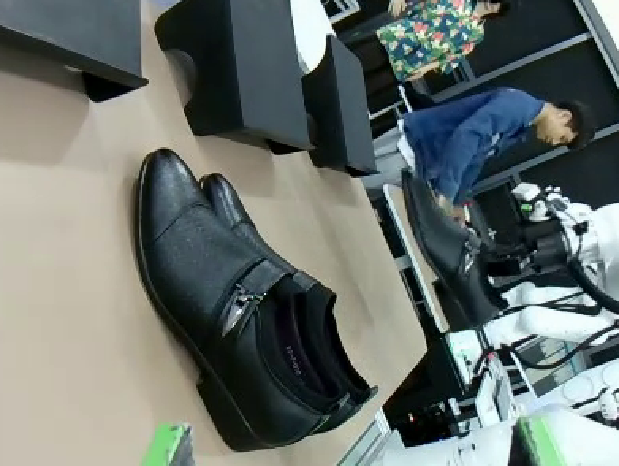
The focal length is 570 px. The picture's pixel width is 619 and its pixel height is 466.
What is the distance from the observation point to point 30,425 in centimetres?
29.3

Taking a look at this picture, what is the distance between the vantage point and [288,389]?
1.428 ft

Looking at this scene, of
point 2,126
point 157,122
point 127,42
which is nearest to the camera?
point 2,126

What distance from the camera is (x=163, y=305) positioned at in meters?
0.45

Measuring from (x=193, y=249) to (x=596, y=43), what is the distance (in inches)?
181.48

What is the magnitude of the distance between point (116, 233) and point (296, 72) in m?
0.43

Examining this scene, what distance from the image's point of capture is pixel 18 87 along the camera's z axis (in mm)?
406

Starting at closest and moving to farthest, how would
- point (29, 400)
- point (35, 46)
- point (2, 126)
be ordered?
1. point (29, 400)
2. point (35, 46)
3. point (2, 126)

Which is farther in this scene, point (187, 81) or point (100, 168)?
point (187, 81)

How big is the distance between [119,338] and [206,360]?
0.07 meters

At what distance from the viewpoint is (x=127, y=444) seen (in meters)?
0.36

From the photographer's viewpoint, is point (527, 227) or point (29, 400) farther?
point (527, 227)

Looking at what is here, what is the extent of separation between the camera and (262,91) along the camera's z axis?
67.1 centimetres

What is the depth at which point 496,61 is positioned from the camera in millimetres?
4444

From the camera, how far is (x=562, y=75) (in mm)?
4257

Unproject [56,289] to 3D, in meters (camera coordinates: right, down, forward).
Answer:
(-0.173, 0.036, 0.365)

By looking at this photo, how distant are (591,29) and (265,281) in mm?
4586

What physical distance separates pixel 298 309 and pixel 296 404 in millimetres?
90

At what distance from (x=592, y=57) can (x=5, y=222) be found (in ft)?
15.59

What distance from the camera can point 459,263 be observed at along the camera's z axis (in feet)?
2.65

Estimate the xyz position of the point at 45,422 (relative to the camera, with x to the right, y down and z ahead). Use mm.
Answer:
(-159, 109, 304)

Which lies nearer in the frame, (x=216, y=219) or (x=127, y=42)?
(x=127, y=42)

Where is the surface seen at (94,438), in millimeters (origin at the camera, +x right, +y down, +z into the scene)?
(-140, 129, 336)
